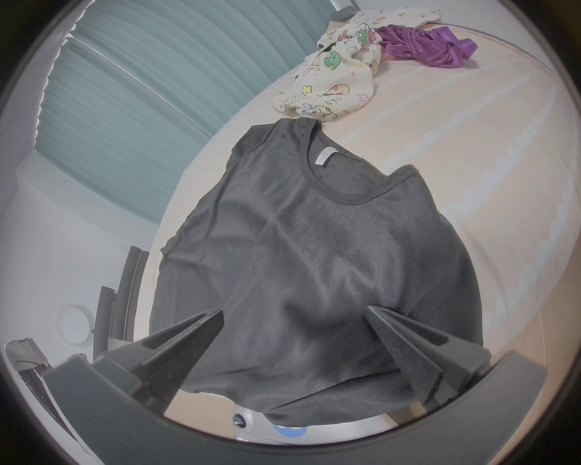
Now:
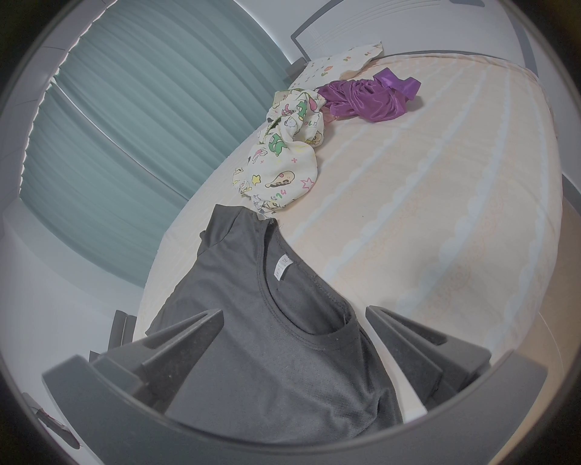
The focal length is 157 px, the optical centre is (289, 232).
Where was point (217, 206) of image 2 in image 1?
[253, 127]
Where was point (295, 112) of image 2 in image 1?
[354, 37]
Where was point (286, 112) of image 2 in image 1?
[343, 37]
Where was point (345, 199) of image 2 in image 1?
[404, 113]
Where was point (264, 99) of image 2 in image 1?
[305, 44]
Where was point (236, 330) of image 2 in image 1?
[271, 223]
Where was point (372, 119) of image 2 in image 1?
[429, 63]
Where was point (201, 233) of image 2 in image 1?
[234, 147]
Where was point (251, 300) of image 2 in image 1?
[292, 192]
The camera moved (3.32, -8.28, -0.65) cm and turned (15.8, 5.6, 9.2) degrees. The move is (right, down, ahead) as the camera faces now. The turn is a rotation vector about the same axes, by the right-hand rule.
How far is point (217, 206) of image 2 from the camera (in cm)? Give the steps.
Same point in image 1: (253, 127)
Lens distortion: too large to triangulate
Depth ≈ 41.4 cm
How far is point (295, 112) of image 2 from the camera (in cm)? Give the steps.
Same point in image 1: (354, 37)
Lens distortion: too large to triangulate
Depth ≈ 25.6 cm
